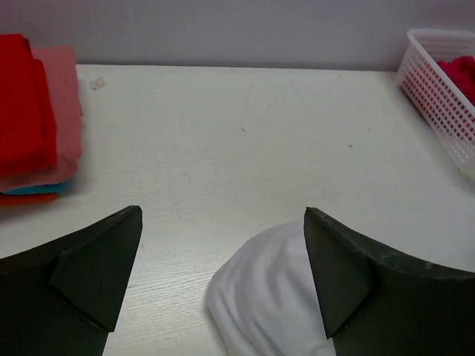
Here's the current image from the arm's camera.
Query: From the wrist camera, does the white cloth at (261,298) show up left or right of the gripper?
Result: Going by the photo, right.
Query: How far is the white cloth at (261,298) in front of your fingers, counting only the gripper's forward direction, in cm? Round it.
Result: Something like 1 cm.
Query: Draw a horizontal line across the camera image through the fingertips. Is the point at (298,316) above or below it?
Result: In the camera image, the point at (298,316) is below the fingertips.
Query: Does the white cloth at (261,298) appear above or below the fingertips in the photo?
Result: The white cloth at (261,298) appears below the fingertips in the photo.
